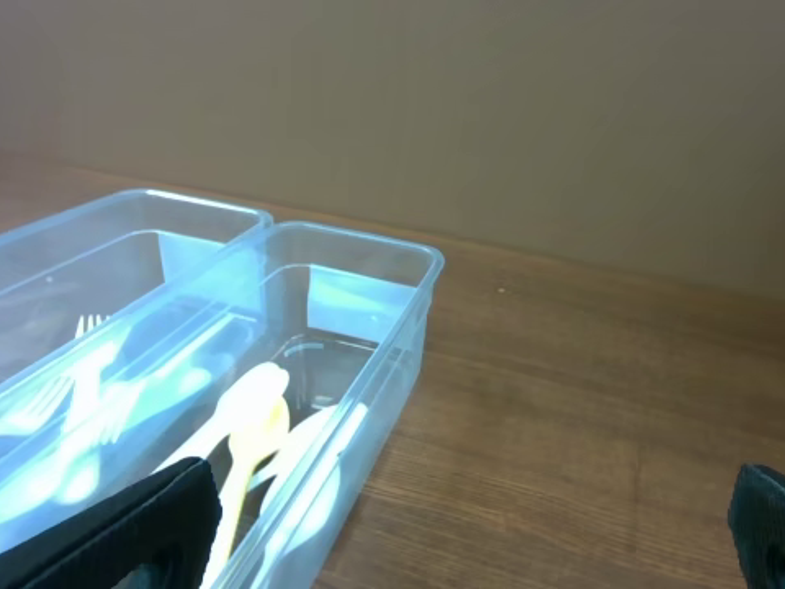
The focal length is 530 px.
teleop check: sideways distance from claw to the yellow spoon @ 255,440 (cm)? Format: JSON Use signs: + is right. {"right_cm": -13.3}
How much further along its pointing direction must the tool tip go to reach the level of the yellow spoon @ 255,440 (cm)? Format: JSON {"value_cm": 17.9}
